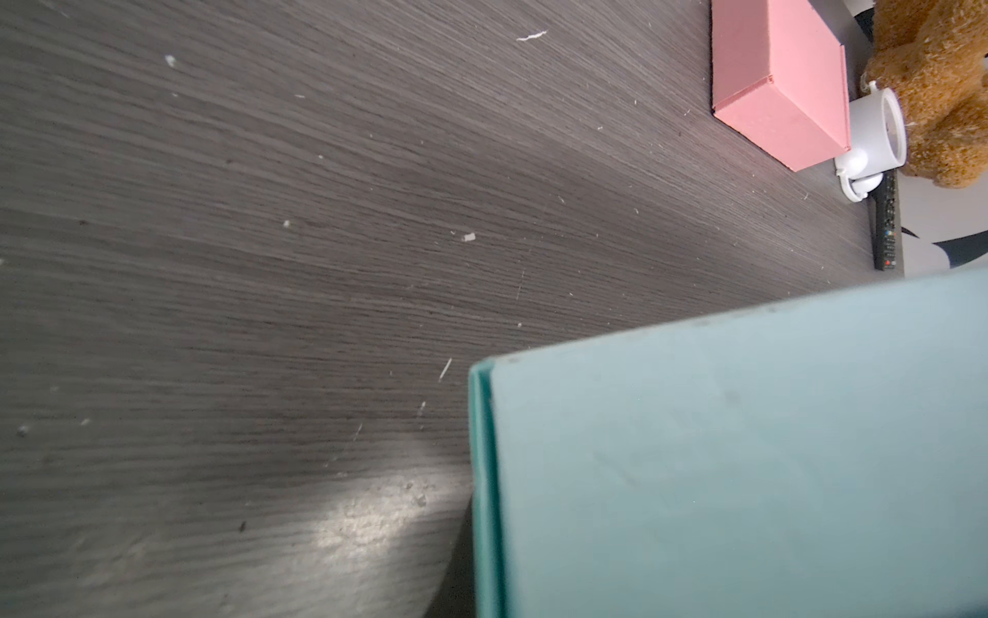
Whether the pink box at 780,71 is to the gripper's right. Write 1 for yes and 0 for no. 1
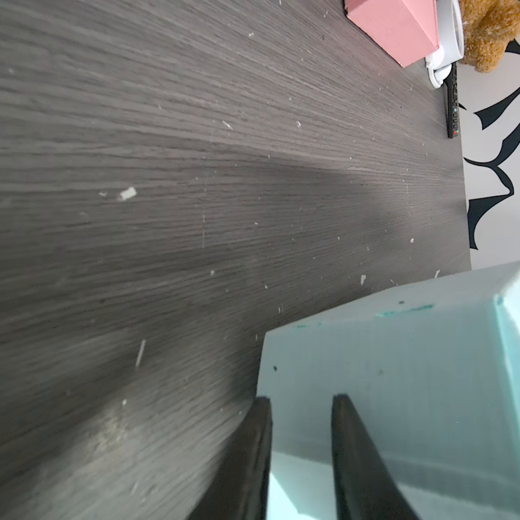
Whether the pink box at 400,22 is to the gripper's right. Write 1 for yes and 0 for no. 1
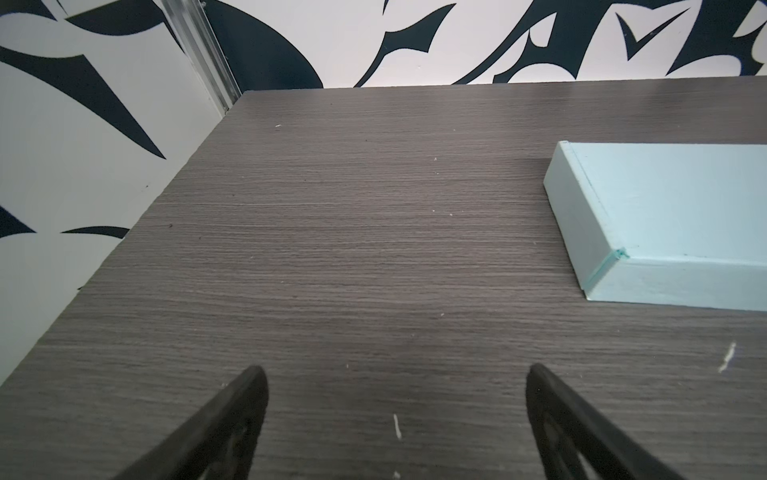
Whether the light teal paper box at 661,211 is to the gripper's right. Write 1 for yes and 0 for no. 1
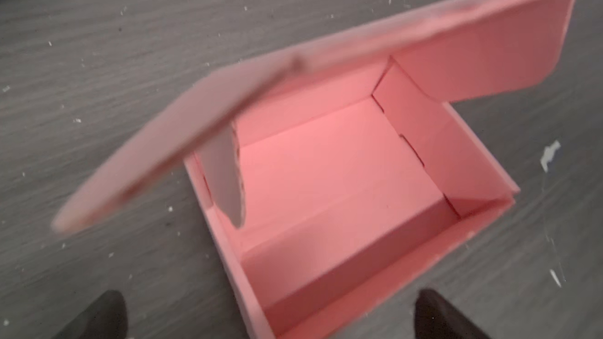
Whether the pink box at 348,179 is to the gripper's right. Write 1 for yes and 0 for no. 1
